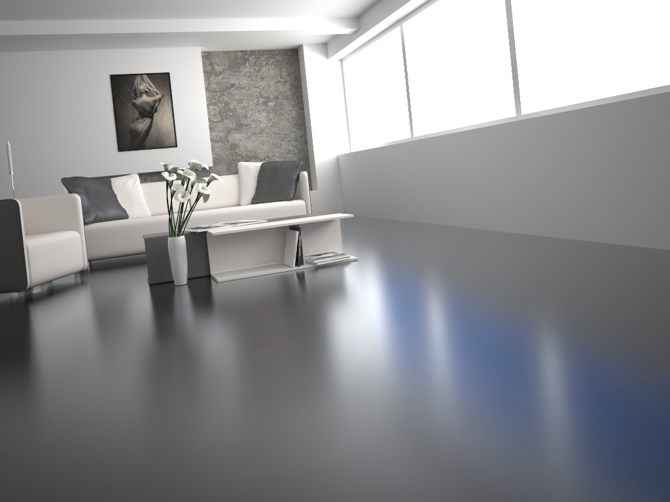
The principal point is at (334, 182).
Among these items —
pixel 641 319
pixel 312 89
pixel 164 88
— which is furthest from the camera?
pixel 312 89

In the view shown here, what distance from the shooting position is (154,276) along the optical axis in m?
3.81

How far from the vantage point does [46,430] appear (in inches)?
61.4

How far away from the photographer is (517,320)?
2.14 meters

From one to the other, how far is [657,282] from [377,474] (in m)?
1.89

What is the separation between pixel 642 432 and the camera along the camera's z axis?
4.02 ft

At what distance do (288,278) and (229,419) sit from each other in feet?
6.67

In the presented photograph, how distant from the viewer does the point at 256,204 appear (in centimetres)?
563

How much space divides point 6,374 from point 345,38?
20.5 feet

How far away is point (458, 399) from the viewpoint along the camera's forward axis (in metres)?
1.49

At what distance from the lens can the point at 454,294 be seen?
8.74 ft

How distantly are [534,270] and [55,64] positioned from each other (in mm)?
6514

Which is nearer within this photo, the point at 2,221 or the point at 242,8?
the point at 2,221

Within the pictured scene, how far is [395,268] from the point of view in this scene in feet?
11.5

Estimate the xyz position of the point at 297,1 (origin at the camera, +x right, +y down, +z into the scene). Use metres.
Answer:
(-0.41, -1.95, 6.23)

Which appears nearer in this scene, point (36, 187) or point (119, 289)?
point (119, 289)

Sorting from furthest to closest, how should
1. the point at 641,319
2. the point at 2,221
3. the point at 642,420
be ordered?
the point at 2,221 → the point at 641,319 → the point at 642,420

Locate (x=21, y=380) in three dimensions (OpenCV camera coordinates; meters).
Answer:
(-1.10, 0.70, 2.03)

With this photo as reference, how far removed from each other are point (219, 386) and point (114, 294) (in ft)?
6.85

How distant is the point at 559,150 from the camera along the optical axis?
3.96 meters

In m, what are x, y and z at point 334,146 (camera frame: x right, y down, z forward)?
(0.00, -0.51, 8.39)

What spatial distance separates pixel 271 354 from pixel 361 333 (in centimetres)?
36
